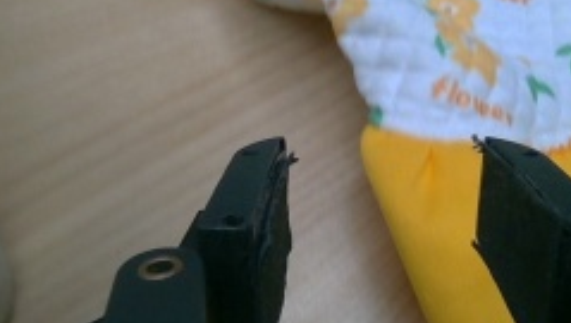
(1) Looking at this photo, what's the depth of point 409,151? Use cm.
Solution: Point 409,151 has a depth from the camera of 16.5 cm.
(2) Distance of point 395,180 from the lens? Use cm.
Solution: Point 395,180 appears at a camera distance of 16.1 cm.
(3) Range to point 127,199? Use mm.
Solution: The estimated depth of point 127,199 from the camera is 187 mm.
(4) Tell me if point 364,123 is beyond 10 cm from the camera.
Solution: Yes
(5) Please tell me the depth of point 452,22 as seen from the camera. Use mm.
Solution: In this image, the depth of point 452,22 is roughly 196 mm.
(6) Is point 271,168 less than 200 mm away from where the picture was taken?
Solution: Yes
